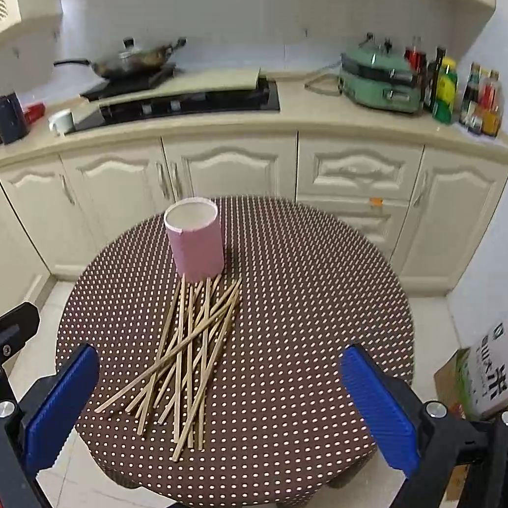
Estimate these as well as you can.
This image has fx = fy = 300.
Planning a pinch grasp on the pink cup: how wide is it? Measure in cm. Reply in plain English. Answer: The pink cup is roughly 7.8 centimeters across.
How big is the pink cup along its longest side? Measure in cm. Reply in plain English. Answer: The real-world length of the pink cup comes to approximately 12.7 centimeters.
Please report the distance between the lens and the green electric cooker. Measure in cm. Reply in plain English. Answer: Measured from the camera, the green electric cooker is 70.6 centimeters away.
